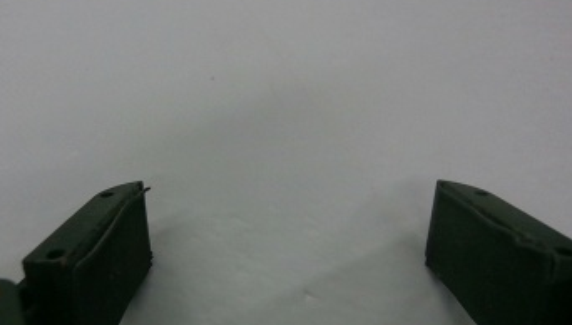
What depth would a depth sensor at the camera report for point [293, 295] in centimeters? A rough figure will do.

About 10 centimetres.

How far off is point [234, 34] from point [97, 205] in centimeters? A rough figure will do.

About 10 centimetres.

Range to point [326, 89] in centimeters? A rough figure will do.

About 14 centimetres.

How far away from the viewer does point [59, 59] sit in centimeters? A rough figure will do.

About 14 centimetres.

More than 20 centimetres between the camera and point [148, 47]? True or false?

False.

how much further back is point [281, 51] compared to point [97, 205]
I need it in centimeters. A rough figure will do.

About 7 centimetres.

